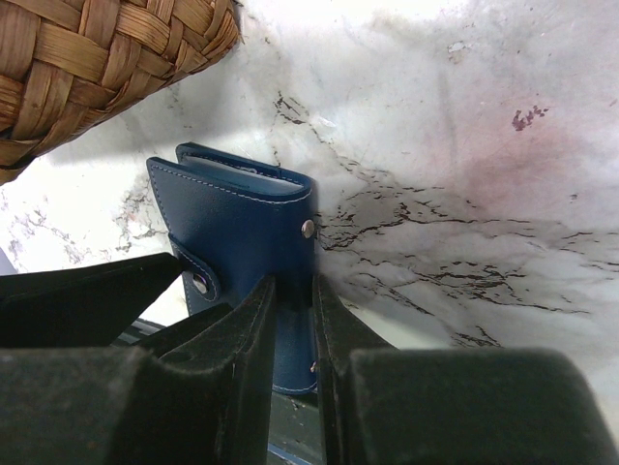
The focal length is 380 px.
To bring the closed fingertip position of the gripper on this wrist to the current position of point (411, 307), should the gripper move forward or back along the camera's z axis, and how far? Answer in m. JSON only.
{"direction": "back", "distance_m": 0.018}

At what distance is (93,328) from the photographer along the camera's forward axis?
0.512ft

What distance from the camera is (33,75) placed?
0.250 ft

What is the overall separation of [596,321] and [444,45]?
79mm

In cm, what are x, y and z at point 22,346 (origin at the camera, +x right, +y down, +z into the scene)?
(-10.4, 4.0, 13.5)

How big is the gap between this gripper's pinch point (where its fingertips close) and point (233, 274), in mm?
27

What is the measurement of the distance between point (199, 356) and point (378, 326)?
0.285ft

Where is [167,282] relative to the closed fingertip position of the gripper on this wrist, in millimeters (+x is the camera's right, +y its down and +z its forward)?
(-61, 3, 28)

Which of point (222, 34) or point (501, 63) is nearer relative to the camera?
point (501, 63)

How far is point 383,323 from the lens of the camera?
0.143 meters

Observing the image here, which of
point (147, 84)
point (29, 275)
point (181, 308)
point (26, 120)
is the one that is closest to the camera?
point (26, 120)

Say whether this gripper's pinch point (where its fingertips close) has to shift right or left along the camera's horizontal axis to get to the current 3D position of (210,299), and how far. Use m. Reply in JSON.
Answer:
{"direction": "left", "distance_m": 0.040}

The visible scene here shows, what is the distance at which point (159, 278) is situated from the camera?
0.172 metres

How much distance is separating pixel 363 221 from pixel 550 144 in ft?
0.190

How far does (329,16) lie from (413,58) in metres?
0.026

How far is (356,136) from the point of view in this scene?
113 millimetres

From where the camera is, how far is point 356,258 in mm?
136

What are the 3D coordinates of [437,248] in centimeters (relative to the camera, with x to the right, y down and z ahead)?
(3.8, 0.4, 11.4)

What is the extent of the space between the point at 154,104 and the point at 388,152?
112 millimetres

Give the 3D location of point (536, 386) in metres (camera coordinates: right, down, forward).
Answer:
(0.019, 0.013, 0.031)

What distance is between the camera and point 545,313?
0.338ft

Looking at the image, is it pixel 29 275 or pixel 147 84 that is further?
pixel 29 275

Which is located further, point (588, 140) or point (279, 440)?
point (279, 440)

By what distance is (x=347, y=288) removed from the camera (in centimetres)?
14.6

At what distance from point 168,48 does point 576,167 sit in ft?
0.342

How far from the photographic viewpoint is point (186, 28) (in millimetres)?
103

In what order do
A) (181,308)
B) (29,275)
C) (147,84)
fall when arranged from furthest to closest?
(181,308) > (29,275) > (147,84)
